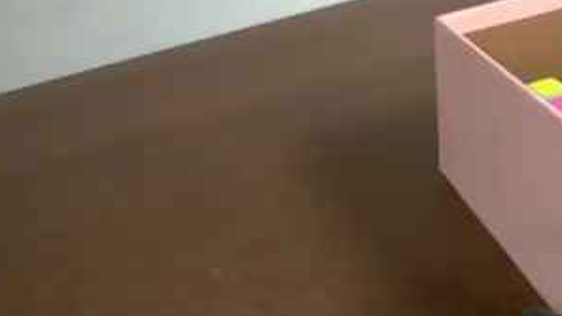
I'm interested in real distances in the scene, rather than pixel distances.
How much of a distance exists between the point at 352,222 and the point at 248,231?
0.203ft

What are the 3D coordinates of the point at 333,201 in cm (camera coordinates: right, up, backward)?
(3.1, -2.6, -38.3)

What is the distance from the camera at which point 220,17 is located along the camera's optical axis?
0.61 m

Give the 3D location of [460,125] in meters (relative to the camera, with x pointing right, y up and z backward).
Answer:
(0.096, 0.018, -0.343)

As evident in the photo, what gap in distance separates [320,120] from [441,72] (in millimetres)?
130

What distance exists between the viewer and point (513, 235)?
12.50 inches

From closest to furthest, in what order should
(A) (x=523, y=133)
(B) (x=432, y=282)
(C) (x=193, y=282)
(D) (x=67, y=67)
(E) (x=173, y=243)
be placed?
(A) (x=523, y=133)
(B) (x=432, y=282)
(C) (x=193, y=282)
(E) (x=173, y=243)
(D) (x=67, y=67)

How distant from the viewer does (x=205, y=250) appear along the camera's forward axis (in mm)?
366

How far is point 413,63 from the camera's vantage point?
50.3cm

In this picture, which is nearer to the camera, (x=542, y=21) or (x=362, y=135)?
(x=542, y=21)

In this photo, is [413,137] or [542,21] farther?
[413,137]

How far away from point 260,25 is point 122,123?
0.19m

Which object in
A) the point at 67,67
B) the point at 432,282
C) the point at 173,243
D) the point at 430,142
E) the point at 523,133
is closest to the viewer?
the point at 523,133

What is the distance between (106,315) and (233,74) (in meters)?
0.27

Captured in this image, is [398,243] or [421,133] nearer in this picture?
[398,243]

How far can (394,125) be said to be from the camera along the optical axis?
438 millimetres

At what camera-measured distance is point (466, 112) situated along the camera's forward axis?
0.33m

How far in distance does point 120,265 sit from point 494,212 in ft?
0.70

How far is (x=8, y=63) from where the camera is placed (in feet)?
1.92

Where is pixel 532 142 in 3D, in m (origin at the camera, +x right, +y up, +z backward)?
(0.106, 0.007, -0.271)

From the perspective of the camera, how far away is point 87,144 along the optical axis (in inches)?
19.17

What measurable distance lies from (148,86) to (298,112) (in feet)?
0.52

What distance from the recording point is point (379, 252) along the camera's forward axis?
1.127ft
